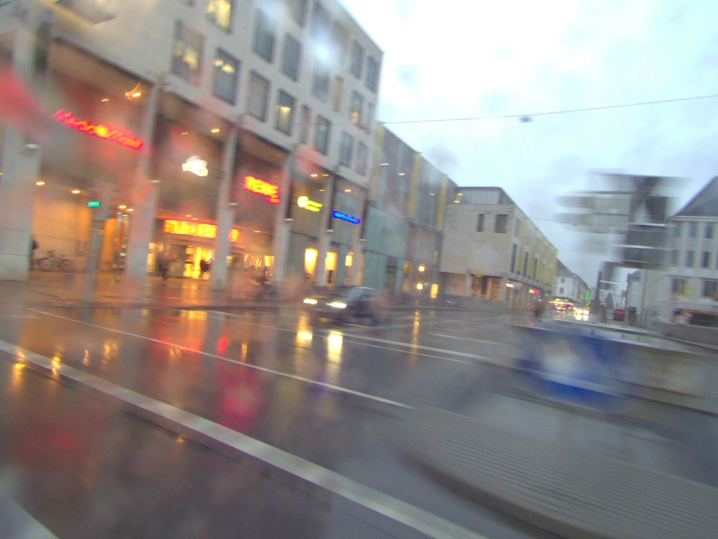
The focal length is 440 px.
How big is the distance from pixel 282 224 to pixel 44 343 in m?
14.7

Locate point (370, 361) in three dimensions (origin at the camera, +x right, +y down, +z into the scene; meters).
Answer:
(0.23, 1.76, 8.77)

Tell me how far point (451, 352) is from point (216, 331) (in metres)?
17.6

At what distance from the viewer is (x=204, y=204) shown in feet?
92.6

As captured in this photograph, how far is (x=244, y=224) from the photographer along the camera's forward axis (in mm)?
31755

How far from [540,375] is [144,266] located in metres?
21.5

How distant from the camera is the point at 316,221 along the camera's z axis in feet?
126

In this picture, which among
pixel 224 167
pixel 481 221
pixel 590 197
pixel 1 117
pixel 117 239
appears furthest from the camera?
pixel 481 221

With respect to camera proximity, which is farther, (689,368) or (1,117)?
(1,117)

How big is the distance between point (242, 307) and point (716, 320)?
4871 cm

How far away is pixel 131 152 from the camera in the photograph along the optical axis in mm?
23776

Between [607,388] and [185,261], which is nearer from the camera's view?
[607,388]

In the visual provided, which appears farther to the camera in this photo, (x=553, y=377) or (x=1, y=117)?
(x=1, y=117)

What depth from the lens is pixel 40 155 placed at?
17.3 metres

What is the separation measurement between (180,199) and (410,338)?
19055 millimetres

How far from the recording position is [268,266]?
3544 cm

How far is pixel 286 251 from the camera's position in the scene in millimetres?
30385

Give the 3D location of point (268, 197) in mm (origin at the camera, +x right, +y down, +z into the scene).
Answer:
(-6747, -5119, 33085)

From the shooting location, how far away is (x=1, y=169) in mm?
18841

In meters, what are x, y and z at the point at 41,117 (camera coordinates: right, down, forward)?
(-12.01, -5.50, 16.85)

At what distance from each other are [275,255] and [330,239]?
6.25 m

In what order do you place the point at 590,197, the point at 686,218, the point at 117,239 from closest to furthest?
1. the point at 590,197
2. the point at 117,239
3. the point at 686,218

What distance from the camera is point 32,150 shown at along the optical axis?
54.8 ft
